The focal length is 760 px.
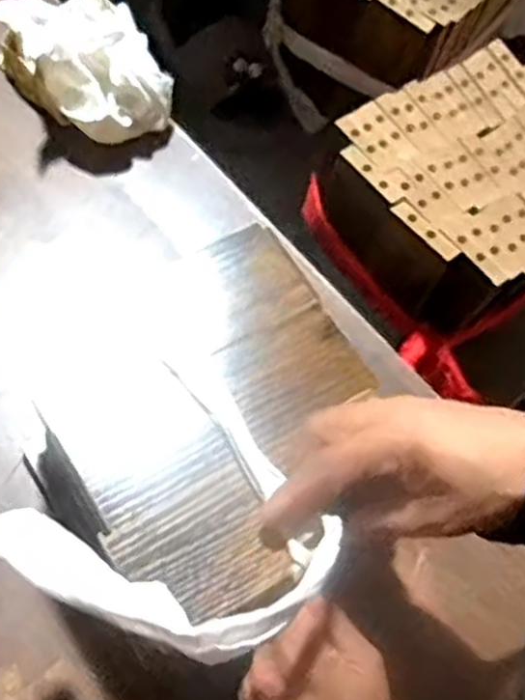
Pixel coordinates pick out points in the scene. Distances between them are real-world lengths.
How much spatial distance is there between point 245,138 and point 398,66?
184mm

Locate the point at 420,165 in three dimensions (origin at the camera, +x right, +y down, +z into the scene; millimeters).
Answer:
(128, -152, 675)

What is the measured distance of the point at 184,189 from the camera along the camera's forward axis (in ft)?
2.38

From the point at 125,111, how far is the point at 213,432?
0.39 metres

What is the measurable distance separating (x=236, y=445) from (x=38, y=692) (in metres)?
0.25

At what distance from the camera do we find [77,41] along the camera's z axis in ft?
2.26

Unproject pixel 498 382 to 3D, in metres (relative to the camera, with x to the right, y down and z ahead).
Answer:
(0.233, 0.036, 0.804)

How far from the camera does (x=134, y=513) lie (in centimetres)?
39.9

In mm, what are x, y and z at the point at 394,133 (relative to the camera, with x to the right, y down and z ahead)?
(108, -182, 686)

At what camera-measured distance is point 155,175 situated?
2.386 feet

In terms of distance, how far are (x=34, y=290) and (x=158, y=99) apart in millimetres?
210

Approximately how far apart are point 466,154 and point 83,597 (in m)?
0.51

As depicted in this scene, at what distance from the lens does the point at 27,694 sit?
0.50m

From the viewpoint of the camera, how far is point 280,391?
0.44 metres

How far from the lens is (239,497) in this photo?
1.333 feet

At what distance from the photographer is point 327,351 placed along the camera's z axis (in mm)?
452

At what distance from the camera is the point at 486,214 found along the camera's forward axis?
2.155ft
